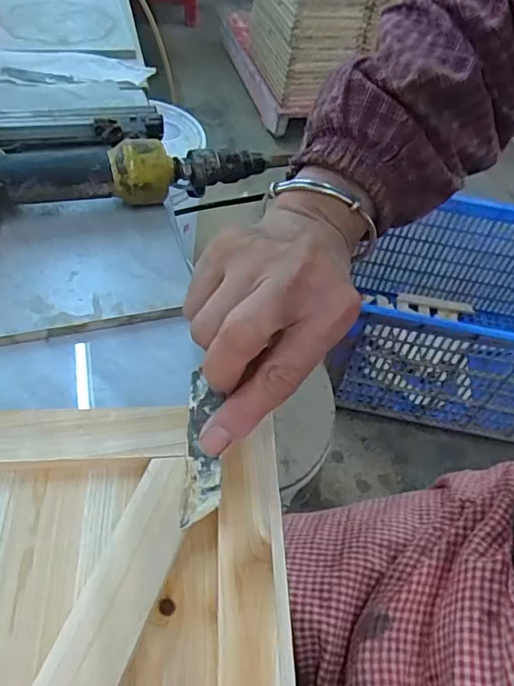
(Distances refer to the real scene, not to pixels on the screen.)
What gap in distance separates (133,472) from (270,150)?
1740 mm

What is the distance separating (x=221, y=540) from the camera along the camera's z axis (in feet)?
0.70

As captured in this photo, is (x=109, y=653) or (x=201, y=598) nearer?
(x=109, y=653)

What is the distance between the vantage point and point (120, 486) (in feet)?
0.75

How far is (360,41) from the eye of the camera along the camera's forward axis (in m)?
1.64

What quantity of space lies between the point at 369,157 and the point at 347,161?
0.45 inches

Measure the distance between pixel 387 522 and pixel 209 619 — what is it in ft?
0.52

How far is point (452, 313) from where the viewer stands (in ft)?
4.48

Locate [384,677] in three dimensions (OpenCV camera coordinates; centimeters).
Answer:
(5.9, 15.7, 24.2)

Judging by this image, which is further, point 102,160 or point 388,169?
point 102,160

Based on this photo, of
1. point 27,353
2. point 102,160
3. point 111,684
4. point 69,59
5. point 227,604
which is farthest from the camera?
point 69,59

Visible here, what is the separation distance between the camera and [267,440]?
9.63 inches

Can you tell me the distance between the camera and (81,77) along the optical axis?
487mm

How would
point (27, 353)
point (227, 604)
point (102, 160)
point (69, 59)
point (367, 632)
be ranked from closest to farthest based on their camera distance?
point (227, 604) < point (367, 632) < point (27, 353) < point (102, 160) < point (69, 59)

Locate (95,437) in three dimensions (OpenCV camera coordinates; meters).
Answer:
(-0.075, 0.044, 0.233)

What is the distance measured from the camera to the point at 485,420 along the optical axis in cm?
109.2

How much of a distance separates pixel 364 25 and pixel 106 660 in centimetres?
184.4

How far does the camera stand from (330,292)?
22.0cm

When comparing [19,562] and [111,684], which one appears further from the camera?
[19,562]

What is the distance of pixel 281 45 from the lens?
5.353 feet

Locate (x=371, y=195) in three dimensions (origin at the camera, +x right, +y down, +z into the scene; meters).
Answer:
(0.059, -0.076, 0.270)

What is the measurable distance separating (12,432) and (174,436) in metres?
0.07

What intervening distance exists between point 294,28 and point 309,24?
0.05 m
